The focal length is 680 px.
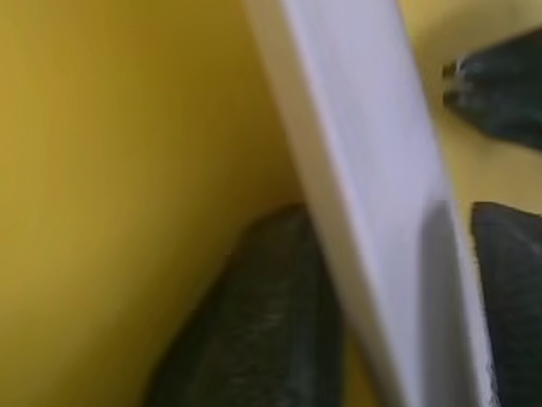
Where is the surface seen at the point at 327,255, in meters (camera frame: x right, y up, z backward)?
(0.006, -0.005, -0.071)

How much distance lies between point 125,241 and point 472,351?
4.4 centimetres

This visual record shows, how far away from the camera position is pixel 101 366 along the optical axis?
7.0cm

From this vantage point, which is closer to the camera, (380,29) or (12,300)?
(12,300)

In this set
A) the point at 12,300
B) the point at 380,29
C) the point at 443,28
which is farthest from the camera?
the point at 443,28

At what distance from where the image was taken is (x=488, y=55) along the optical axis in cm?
12.2

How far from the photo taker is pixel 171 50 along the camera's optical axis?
3.20 inches

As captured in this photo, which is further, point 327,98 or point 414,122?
point 414,122

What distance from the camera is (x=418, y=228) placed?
0.267ft

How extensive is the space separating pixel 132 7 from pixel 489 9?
134 millimetres

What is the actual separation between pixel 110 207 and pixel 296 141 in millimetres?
21

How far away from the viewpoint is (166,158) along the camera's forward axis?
7.8 centimetres

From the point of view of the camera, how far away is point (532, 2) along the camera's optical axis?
8.63 inches

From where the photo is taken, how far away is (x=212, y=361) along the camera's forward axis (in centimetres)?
6.6

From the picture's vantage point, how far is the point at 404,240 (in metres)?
0.08

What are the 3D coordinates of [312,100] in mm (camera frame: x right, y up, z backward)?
(4, 11, -69)

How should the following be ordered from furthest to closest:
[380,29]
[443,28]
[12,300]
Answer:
1. [443,28]
2. [380,29]
3. [12,300]

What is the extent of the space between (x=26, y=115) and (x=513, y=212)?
0.06 meters

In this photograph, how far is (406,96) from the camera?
9.5cm

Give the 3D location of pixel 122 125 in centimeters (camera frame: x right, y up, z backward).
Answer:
(-1.6, 0.9, -7.5)

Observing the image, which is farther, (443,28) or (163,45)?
(443,28)

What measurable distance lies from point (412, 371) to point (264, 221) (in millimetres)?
26

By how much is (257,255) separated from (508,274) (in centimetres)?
2.8
